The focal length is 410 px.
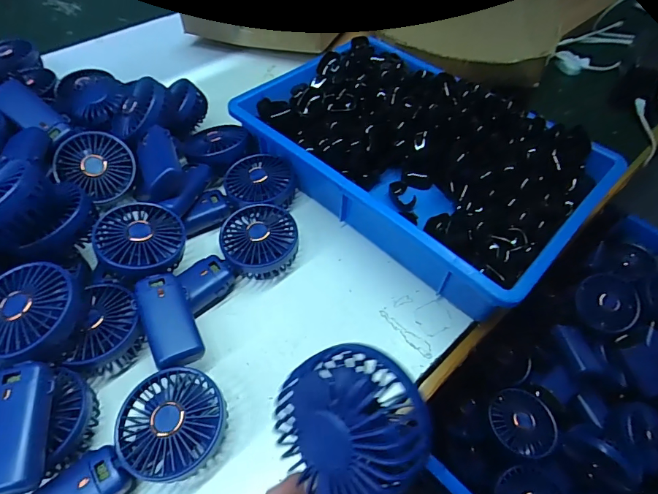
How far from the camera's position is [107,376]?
0.400 metres

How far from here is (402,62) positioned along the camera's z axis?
610 mm

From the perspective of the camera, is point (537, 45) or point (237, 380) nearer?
point (237, 380)

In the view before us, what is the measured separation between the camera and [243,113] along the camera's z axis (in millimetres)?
544

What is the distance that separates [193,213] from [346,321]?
0.224 metres

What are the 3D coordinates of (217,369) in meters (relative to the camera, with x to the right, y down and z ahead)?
(-0.111, 0.122, 0.409)

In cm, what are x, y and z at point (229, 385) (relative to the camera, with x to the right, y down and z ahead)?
(-9.6, 13.4, 39.7)

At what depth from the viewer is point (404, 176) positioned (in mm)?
578

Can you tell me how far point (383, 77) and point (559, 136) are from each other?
0.782 feet

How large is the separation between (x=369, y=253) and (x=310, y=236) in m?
0.076

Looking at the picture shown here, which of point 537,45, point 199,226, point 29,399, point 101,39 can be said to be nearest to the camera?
point 29,399

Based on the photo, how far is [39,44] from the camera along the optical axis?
0.840 metres

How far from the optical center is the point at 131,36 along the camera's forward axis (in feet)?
2.709

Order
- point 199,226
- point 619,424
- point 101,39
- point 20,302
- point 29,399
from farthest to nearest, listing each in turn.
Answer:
point 101,39 → point 619,424 → point 199,226 → point 20,302 → point 29,399

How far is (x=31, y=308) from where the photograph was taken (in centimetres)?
34.6

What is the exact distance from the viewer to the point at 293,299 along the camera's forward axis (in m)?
0.462

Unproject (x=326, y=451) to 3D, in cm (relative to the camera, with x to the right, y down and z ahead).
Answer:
(-0.2, 10.7, 21.6)

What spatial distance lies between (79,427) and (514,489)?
0.502 metres

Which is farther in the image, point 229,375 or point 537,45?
point 537,45

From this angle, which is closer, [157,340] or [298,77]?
[157,340]

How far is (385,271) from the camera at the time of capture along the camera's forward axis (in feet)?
1.610

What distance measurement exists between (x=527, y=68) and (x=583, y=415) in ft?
1.825

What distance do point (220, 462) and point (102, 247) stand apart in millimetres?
230
